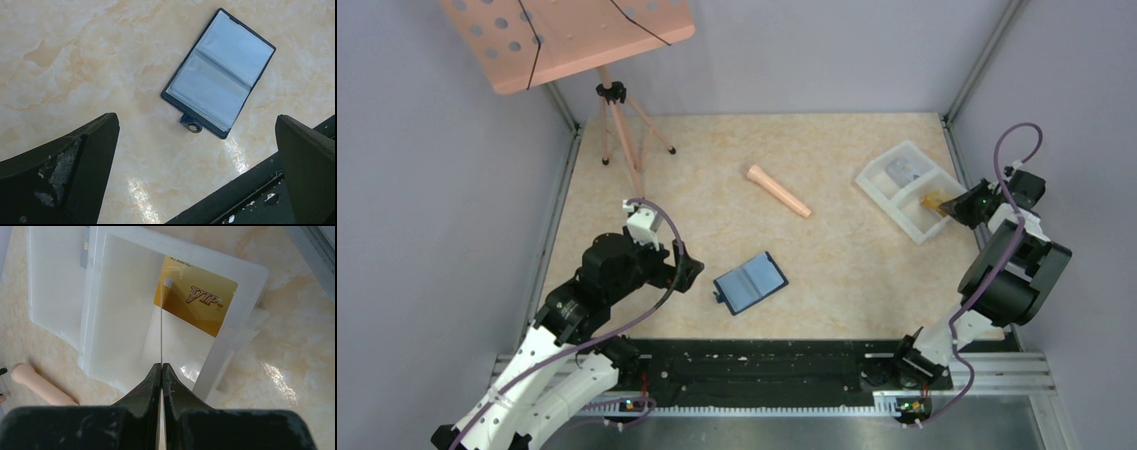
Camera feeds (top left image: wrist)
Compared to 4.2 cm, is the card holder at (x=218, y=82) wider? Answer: Yes.
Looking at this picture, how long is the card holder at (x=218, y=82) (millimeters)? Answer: close to 164 mm
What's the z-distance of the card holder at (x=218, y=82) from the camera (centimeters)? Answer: Somewhere near 36.9 cm.
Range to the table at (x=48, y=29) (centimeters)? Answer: Somewhere near 32.9 cm.
